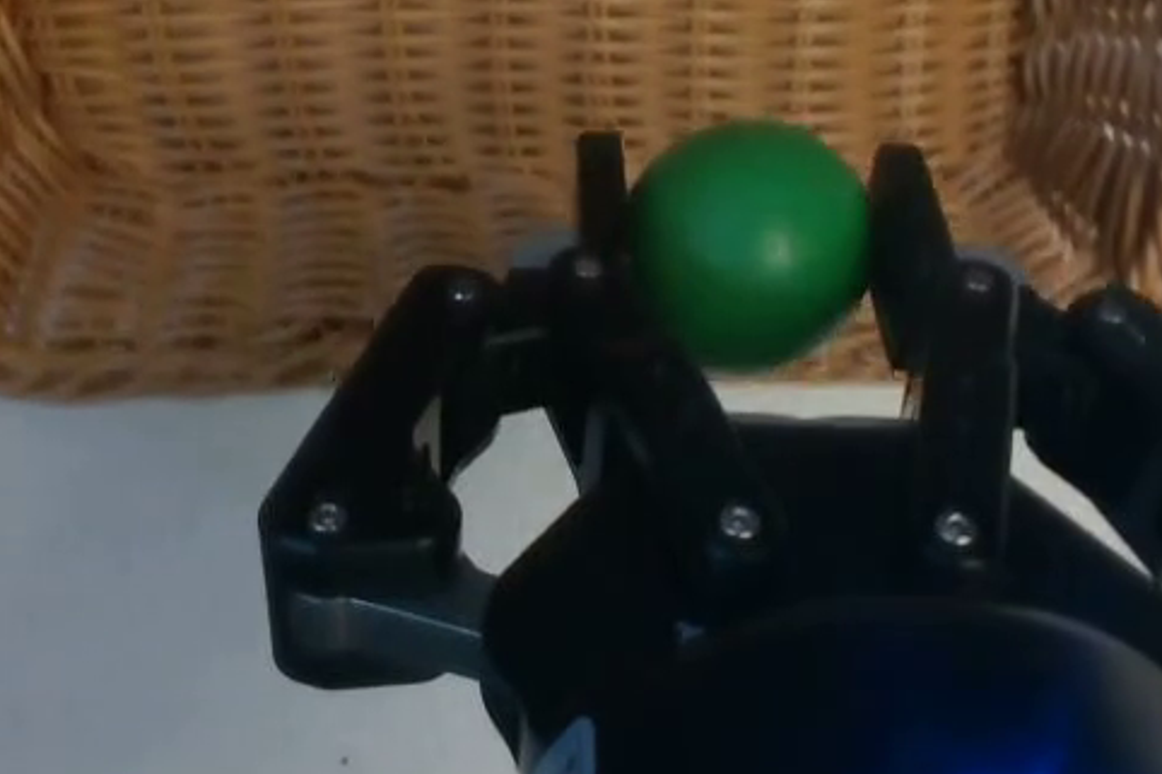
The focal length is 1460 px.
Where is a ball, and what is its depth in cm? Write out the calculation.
Location: (750, 247)
Endpoints: (748, 121), (748, 372)
Apparent size = 372 − 121 = 251 px
Actual size ≈ 3.6 cm
Depth = focal length × actual size ÷ apparent size = 1460 × 3.6 ÷ 251 = 20.9 cm
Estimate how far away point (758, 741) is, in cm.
11.4
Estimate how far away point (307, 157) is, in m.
0.368
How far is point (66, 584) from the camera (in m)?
0.424
